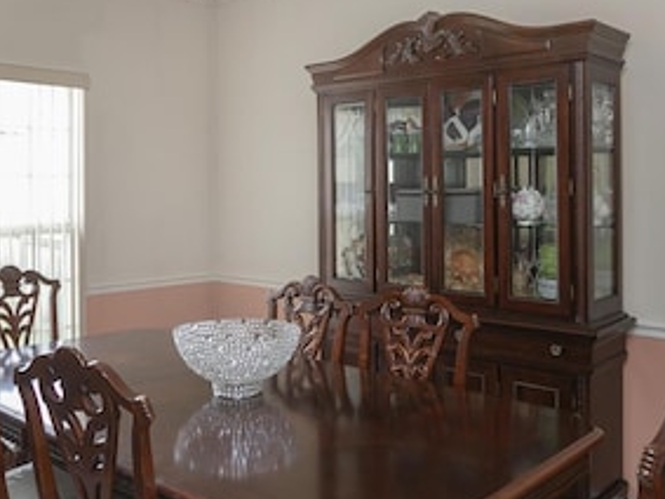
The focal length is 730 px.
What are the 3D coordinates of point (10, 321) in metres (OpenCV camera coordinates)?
(-1.48, 0.32, 3.38)

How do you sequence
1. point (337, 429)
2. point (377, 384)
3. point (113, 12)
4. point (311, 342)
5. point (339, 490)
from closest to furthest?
point (339, 490) → point (337, 429) → point (377, 384) → point (311, 342) → point (113, 12)

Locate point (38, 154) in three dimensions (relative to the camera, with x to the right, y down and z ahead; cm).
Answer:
(-168, -55, 411)

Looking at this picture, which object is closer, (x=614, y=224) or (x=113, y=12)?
(x=614, y=224)

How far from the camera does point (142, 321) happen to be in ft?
15.2

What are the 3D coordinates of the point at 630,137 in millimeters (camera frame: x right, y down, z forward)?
(1299, -495, 3207)

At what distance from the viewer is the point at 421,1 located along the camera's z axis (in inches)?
151

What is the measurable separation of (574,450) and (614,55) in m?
1.91

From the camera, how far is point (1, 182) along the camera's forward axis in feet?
13.0

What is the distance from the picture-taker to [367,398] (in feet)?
7.56

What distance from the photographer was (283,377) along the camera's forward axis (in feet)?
8.31

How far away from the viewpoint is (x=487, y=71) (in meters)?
3.17

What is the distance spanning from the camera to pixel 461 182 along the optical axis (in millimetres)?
3362

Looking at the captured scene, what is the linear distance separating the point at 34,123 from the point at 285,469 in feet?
10.1

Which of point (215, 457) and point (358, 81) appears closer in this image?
point (215, 457)

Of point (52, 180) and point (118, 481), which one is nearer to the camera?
point (118, 481)

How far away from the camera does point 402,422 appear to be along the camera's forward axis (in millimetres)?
2078

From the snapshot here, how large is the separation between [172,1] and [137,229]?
1.50 meters

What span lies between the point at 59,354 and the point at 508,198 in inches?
83.6

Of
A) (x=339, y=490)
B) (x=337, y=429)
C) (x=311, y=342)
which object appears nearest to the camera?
(x=339, y=490)

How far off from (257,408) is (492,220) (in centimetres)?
150

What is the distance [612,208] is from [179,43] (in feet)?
9.58

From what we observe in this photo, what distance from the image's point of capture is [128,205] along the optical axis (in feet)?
14.8
